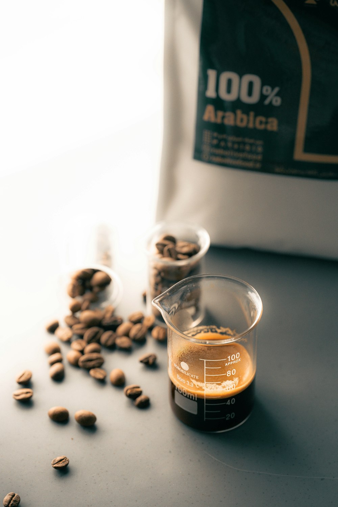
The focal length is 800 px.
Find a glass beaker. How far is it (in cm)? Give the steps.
Pixel: (212, 350)
Edges: (209, 274), (213, 431)
Apparent span = √((213 - 209)² + (431 - 274)²) = 157 px
True span ≈ 8.3 cm
Depth = focal length × true span / apparent span = 800 × 8.3 / 157 = 42.3 cm
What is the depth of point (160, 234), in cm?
52.9
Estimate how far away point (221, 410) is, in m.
0.42
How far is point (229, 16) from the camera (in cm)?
47.4
